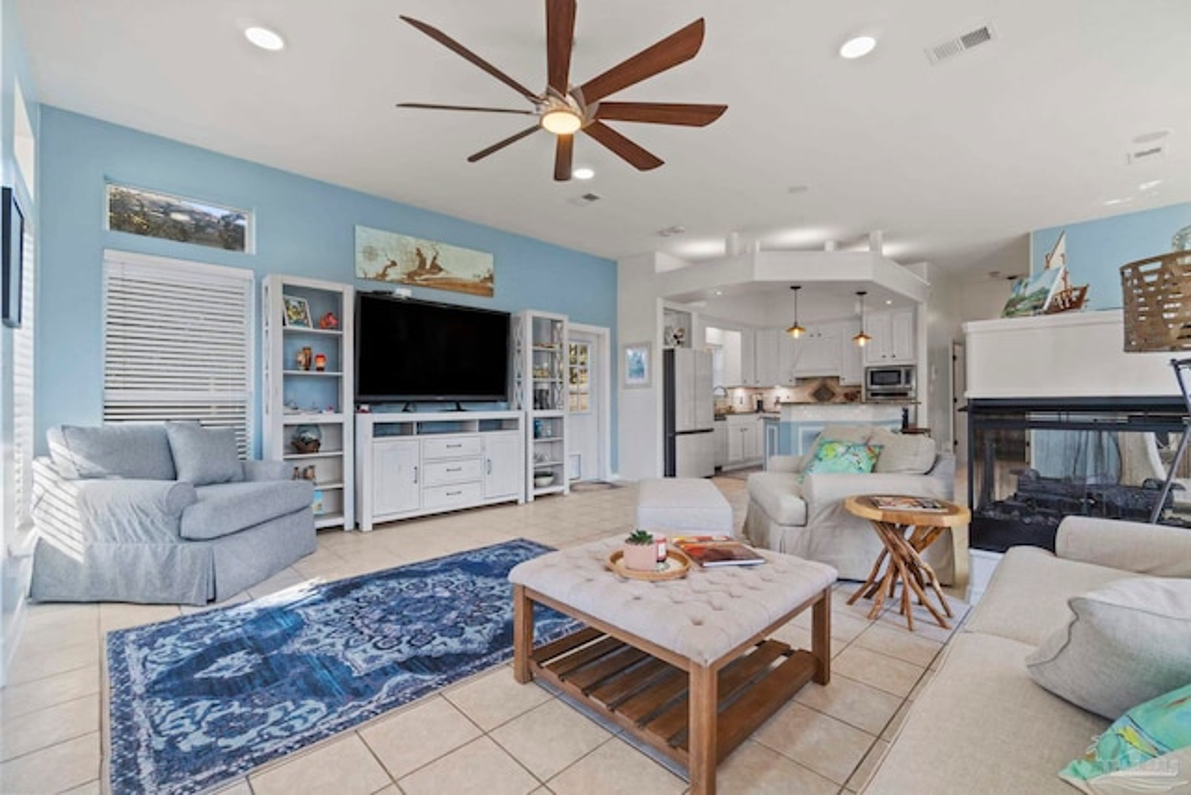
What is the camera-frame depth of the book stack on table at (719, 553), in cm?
212.3
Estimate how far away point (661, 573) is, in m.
1.912
